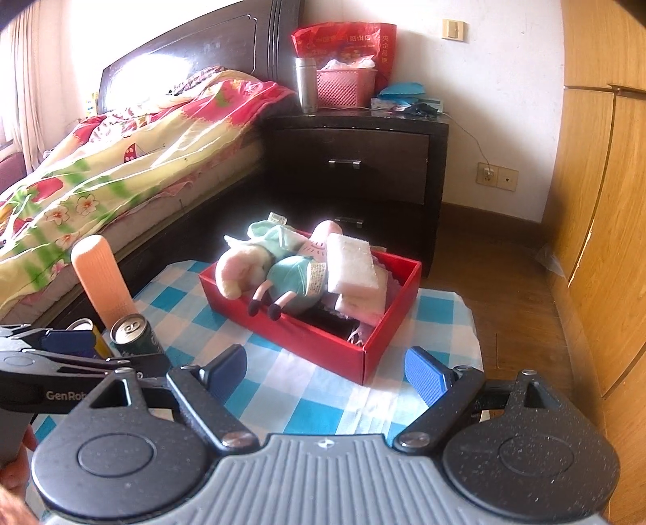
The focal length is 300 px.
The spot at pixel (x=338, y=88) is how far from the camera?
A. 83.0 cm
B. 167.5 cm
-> A
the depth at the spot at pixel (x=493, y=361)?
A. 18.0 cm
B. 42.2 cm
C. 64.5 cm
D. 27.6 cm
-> C
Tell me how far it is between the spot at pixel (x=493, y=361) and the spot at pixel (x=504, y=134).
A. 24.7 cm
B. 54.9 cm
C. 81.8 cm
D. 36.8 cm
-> C
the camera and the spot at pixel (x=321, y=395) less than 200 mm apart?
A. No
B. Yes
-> A
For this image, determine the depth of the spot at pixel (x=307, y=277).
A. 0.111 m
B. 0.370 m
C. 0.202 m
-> B
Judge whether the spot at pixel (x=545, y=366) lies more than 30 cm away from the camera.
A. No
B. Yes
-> B
